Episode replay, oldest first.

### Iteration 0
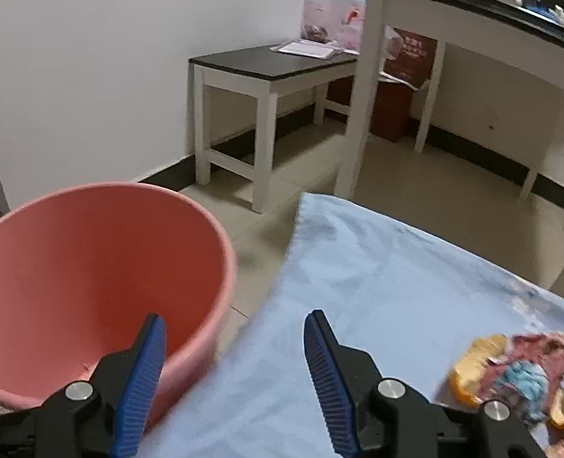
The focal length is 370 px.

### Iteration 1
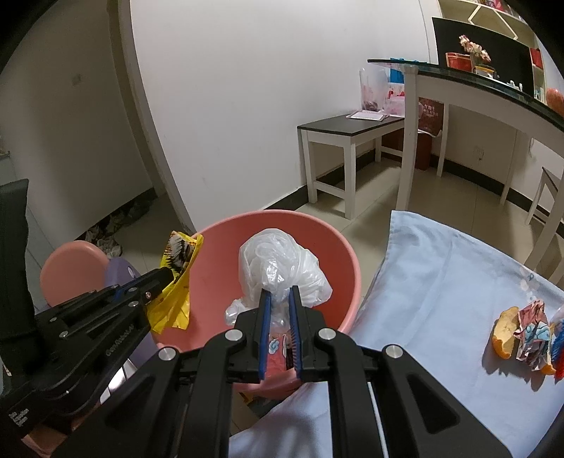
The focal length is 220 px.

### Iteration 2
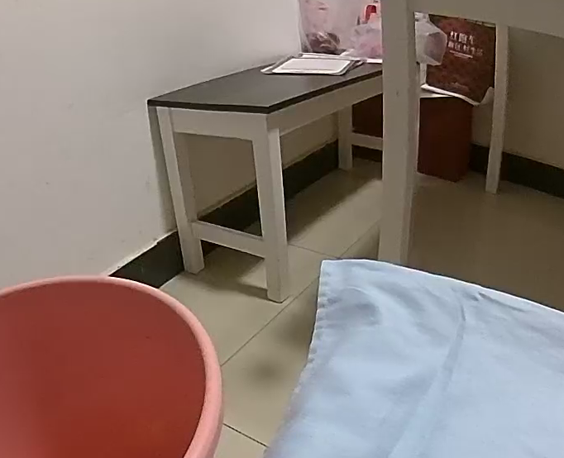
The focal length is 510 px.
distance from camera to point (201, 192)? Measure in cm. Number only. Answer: 132.7
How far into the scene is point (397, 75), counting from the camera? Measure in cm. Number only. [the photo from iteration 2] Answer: 72.5
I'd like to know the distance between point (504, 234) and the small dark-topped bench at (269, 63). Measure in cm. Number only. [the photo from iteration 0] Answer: 108.9
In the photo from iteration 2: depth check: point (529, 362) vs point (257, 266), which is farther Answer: point (257, 266)
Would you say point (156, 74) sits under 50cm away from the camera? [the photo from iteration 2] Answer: no
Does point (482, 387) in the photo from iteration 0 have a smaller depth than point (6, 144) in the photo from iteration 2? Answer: yes
